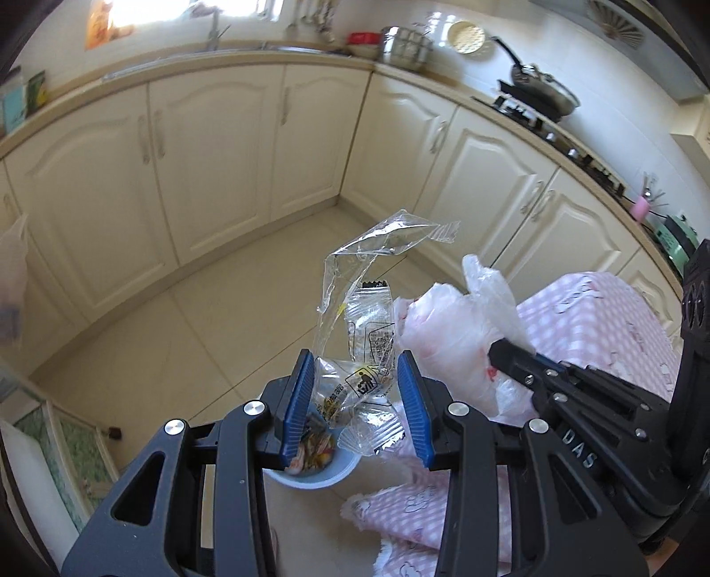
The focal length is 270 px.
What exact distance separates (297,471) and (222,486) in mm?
693

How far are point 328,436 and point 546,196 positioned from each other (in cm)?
101.5

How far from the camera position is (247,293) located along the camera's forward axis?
96.6 centimetres

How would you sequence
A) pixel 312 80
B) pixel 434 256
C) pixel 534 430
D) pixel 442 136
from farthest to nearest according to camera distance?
1. pixel 434 256
2. pixel 442 136
3. pixel 312 80
4. pixel 534 430

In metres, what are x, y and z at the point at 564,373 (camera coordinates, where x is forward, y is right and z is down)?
(0.113, 0.115, 0.046)

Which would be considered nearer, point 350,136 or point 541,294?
point 541,294

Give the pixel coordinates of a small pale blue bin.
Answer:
(320, 470)

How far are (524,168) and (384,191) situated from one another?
62.6cm

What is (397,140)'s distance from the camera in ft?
3.260

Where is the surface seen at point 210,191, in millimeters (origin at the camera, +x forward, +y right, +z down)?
(765, -469, -315)

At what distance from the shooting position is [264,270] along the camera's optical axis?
1049mm

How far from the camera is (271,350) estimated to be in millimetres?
853

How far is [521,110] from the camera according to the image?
78.7cm

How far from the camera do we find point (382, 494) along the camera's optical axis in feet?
1.578

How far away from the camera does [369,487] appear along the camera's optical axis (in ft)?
2.094

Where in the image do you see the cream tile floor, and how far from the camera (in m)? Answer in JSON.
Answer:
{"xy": [213, 328], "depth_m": 0.841}

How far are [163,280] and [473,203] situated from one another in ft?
3.896

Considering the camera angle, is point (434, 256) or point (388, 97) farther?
point (434, 256)

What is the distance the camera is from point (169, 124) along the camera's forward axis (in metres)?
0.493
